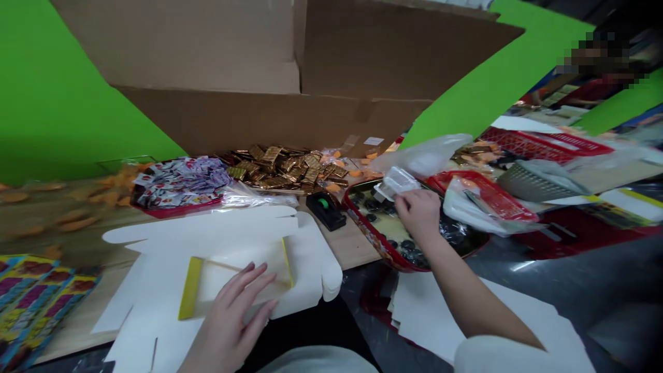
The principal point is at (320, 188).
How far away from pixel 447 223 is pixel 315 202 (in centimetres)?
41.0

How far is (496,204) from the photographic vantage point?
0.62m

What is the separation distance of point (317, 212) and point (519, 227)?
55.7cm

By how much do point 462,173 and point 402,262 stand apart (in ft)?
2.13

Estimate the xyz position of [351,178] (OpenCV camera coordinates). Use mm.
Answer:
(125, -51, 655)

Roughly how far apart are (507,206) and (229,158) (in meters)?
1.05

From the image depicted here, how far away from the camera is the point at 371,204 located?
0.56 meters

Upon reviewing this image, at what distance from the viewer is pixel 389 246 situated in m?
0.40

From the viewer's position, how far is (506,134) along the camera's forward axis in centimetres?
93.1

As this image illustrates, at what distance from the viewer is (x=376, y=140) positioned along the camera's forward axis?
26.22 inches

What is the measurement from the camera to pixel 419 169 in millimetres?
555

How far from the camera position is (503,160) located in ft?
2.83

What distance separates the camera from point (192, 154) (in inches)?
25.34

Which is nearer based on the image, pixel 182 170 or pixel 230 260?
pixel 230 260

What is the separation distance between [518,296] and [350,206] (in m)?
0.62

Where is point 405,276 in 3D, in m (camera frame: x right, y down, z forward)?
(0.247, 0.340, 0.473)

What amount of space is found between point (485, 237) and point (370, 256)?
0.34 meters

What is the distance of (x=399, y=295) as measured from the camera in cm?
44.0

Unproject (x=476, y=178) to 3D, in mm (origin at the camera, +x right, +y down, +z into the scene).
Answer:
(664, -51, 693)
